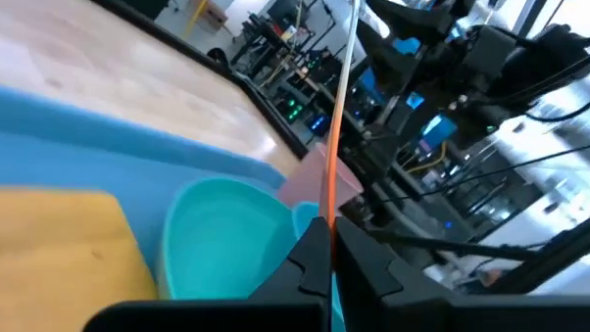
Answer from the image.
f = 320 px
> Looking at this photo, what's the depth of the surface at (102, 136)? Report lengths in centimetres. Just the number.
25.2
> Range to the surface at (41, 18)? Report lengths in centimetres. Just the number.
32.5
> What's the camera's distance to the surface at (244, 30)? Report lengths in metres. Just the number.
5.127
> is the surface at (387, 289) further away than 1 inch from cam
yes
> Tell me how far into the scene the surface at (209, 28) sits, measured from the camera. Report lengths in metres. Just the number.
5.147
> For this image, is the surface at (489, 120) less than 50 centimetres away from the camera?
yes
